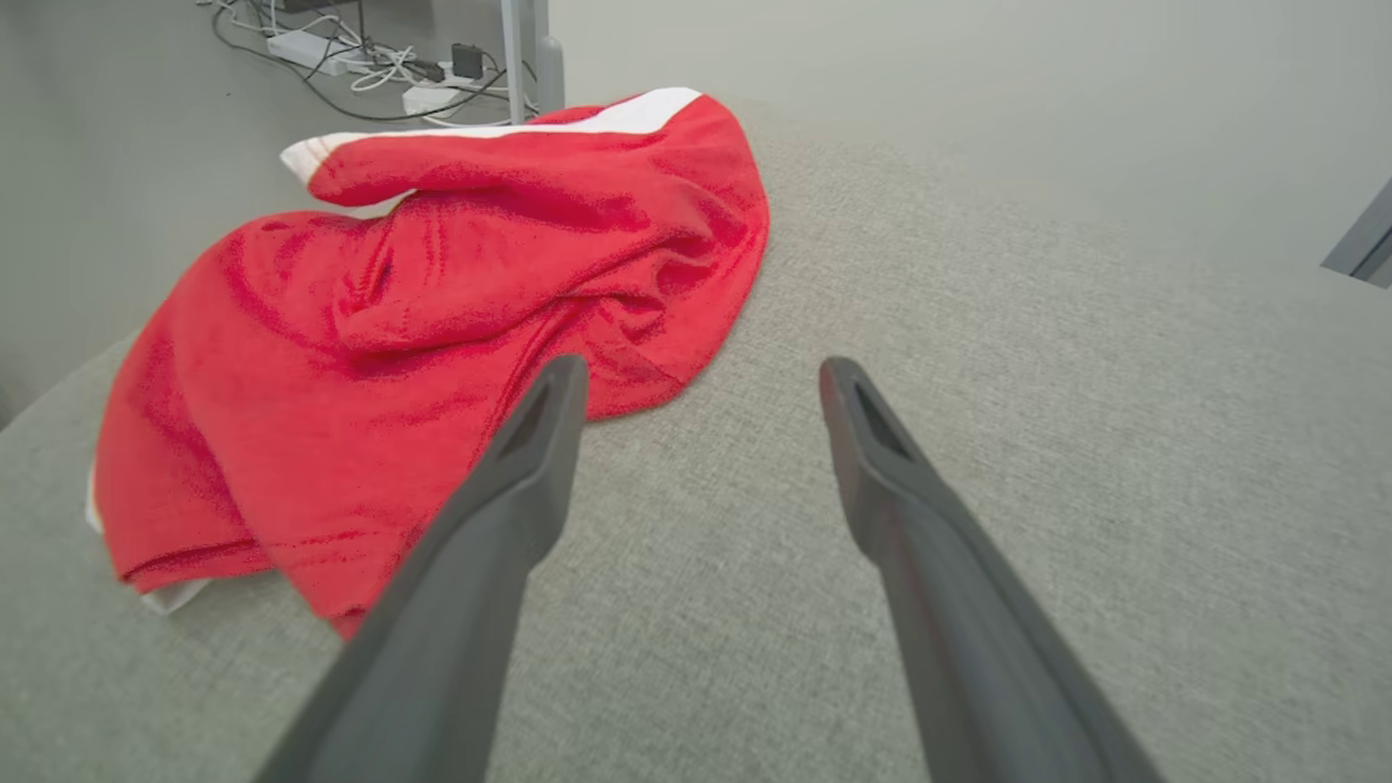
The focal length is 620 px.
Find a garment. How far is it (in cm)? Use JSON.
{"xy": [428, 324], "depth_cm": 18.4}
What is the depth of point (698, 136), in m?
0.276
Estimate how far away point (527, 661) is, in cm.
14.5
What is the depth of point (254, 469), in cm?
16.2
